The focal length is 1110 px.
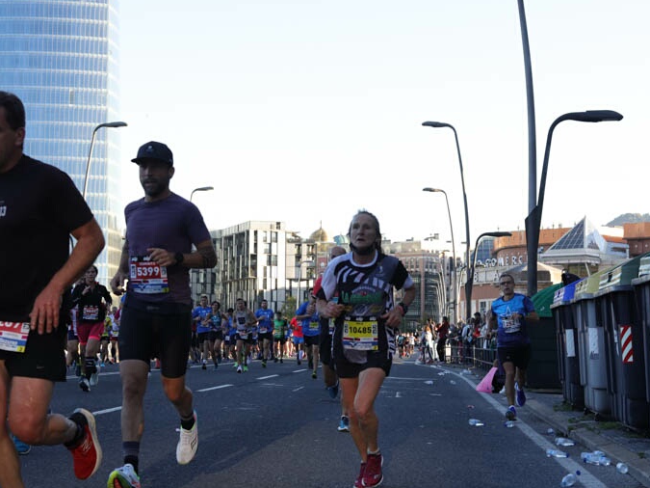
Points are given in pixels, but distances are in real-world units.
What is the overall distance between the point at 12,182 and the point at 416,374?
82.6 ft

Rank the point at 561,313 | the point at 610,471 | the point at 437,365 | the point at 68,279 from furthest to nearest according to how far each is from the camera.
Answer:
the point at 437,365
the point at 561,313
the point at 610,471
the point at 68,279

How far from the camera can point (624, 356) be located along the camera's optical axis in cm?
1004

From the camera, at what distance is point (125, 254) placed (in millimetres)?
6905

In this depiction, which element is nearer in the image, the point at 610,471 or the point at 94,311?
the point at 610,471

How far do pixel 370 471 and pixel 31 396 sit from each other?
2.59m

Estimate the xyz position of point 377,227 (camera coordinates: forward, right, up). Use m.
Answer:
(7.29, 0.35, 0.11)

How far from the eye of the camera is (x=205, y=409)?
12.8 meters

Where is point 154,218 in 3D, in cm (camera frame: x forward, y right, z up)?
(671, -102, 15)

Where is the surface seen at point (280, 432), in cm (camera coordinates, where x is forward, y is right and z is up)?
(1036, -41, -176)

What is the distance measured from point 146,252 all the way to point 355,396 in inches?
63.7

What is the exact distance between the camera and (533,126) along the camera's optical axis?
2049 centimetres

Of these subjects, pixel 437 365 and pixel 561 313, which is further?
pixel 437 365

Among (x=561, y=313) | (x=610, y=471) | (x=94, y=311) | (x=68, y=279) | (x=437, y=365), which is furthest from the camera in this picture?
(x=437, y=365)

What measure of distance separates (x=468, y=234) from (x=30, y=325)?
3660 centimetres

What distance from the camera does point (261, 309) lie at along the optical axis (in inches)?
1307

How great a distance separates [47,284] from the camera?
16.3 feet

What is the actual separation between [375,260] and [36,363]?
2.89 meters

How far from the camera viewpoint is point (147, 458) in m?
8.05

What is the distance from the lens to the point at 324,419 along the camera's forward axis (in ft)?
39.7

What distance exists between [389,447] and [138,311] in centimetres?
360

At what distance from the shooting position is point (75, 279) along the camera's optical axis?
492 centimetres
